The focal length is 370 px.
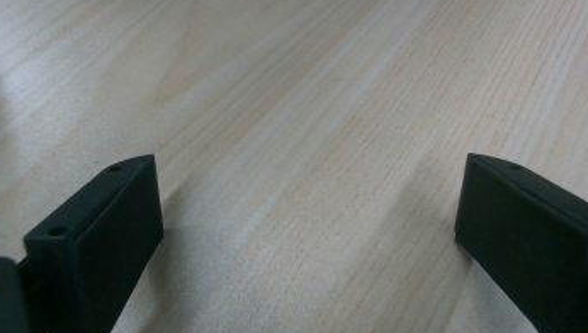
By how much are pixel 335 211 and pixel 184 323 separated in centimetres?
4.9

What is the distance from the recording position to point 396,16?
0.468 feet

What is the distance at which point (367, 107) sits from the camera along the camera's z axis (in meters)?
0.123

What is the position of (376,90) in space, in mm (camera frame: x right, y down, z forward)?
(28, -26, 126)

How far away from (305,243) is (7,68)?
0.119 m

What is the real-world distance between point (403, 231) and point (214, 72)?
8.1 cm

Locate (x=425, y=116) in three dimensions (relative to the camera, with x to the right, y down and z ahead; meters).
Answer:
(0.043, -0.017, 0.122)

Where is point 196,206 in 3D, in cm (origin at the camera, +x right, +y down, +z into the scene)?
(-2.8, 1.1, 10.5)

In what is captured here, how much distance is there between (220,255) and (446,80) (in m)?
0.096

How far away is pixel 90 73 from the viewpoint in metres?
0.124

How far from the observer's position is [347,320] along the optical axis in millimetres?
94

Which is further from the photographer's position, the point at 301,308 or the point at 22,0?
the point at 22,0

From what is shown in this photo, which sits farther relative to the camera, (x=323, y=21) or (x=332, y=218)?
(x=323, y=21)

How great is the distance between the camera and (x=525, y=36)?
0.141 m

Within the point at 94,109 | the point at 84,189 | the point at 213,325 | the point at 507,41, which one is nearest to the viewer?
the point at 84,189

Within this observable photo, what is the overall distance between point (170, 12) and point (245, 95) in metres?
0.051

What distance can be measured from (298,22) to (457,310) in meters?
0.108

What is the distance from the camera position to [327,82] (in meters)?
0.127

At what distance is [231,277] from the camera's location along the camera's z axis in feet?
0.318

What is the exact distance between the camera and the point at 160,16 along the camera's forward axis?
138mm

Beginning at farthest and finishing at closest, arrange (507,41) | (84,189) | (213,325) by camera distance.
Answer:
(507,41)
(213,325)
(84,189)

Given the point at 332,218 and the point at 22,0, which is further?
the point at 22,0

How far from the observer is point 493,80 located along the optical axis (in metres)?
0.130
